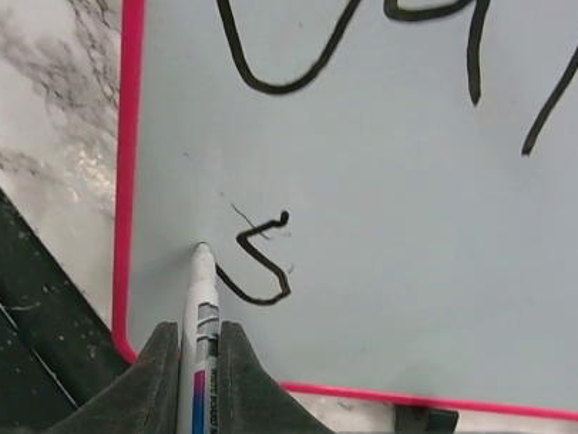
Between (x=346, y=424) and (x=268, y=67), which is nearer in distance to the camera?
(x=268, y=67)

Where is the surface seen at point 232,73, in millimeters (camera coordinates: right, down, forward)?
(-15, -38, 150)

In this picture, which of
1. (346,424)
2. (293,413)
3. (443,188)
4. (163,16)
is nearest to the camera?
(293,413)

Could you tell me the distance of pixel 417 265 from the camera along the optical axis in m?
0.198

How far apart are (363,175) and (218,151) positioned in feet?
0.146

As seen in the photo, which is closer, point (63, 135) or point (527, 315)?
point (527, 315)

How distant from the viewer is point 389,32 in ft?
0.488

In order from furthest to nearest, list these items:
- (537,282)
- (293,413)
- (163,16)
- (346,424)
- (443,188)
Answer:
(346,424), (537,282), (443,188), (163,16), (293,413)

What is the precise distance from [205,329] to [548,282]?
0.134 metres

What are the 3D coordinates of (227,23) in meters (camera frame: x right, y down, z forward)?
(-0.016, -0.048, 0.143)

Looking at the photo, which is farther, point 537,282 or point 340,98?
point 537,282

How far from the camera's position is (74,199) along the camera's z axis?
0.261 m

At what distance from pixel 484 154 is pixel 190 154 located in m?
0.087

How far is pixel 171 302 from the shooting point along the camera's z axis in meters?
0.197

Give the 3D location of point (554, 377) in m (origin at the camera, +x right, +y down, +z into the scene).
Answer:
(0.112, 0.068, 0.243)

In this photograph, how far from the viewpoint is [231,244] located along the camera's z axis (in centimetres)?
18.5

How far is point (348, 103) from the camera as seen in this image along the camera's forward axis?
6.26 inches

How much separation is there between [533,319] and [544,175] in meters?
0.066

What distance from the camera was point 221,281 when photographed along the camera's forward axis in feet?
0.637

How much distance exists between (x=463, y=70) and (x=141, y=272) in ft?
0.382

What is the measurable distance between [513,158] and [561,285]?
2.46 inches

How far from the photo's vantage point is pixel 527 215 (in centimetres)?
18.9

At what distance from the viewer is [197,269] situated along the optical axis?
0.169 meters
